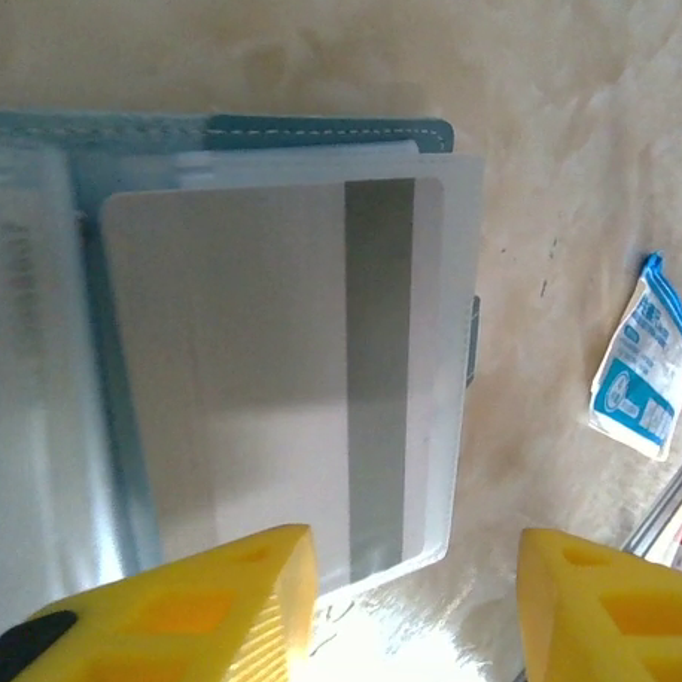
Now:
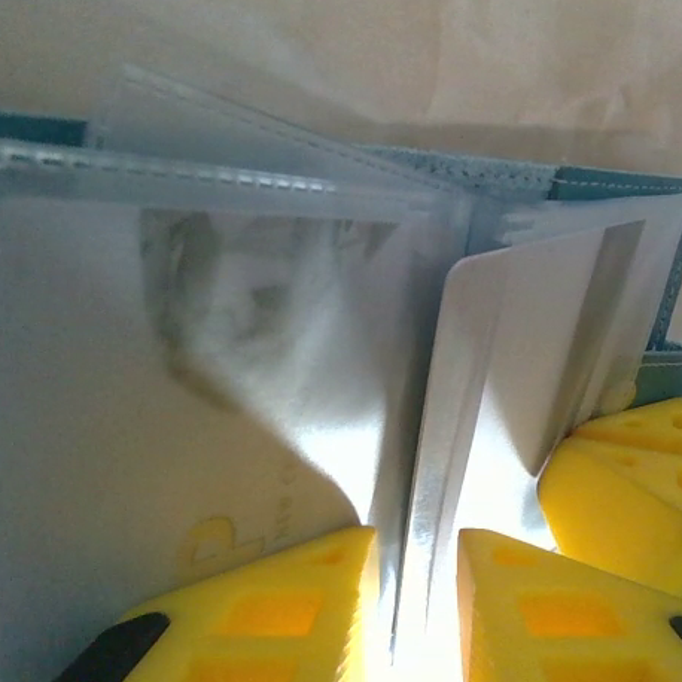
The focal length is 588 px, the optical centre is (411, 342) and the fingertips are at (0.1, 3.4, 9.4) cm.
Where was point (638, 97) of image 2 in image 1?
[328, 40]
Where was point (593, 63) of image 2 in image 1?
[252, 6]
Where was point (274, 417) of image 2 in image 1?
out of view
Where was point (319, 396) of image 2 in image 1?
out of view
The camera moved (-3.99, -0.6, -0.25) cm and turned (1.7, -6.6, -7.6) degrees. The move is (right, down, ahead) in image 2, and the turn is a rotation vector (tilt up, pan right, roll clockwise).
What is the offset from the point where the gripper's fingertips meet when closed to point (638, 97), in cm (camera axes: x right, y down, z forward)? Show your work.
In image 1: (328, 40)
Lens distortion: small
Corrected for the turn = (328, 40) rotated by (-1.7, 6.6, 7.6) degrees = (435, 60)
Disparity in x = 435 - 638 = -203 px
Pixels from centre = 435 - 411 = 24 px
Depth = (focal length * move right - pixels from centre * move ahead) / disparity = (588 * (-3.99) - 24 * (-0.25)) / (-203) = (-2346.12 - (-6)) / (-203) = -2340.12 / (-203) = 11.5 cm
Right of the camera = (x - centre x) * depth / focal length = (638 - 411) * 11.5 / 588 = 4.4 cm
Down from the camera = (y - centre y) * depth / focal length = (97 - 342) * 11.5 / 588 = -4.8 cm
From the fingertips = (right, down, depth) - fingertips = (4.4, -4.8, 11.5) - (0.1, 3.4, 9.4) = (4.3, -8.2, 2.1) cm
Between the fingers? no
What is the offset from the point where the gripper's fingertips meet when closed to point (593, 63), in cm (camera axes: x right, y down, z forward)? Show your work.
In image 1: (252, 6)
Lens distortion: small
Corrected for the turn = (252, 6) rotated by (-1.7, 6.6, 7.6) degrees = (367, 22)
Disparity in x = 367 - 593 = -226 px
Pixels from centre = 367 - 411 = -44 px
Depth = (focal length * move right - pixels from centre * move ahead) / disparity = (588 * (-3.99) - (-44) * (-0.25)) / (-226) = (-2346.12 - 11) / (-226) = -2357.12 / (-226) = 10.4 cm
Right of the camera = (x - centre x) * depth / focal length = (593 - 411) * 10.4 / 588 = 3.2 cm
Down from the camera = (y - centre y) * depth / focal length = (63 - 342) * 10.4 / 588 = -4.9 cm
From the fingertips = (right, down, depth) - fingertips = (3.2, -4.9, 10.4) - (0.1, 3.4, 9.4) = (3.1, -8.3, 1.0) cm
Between the fingers? no
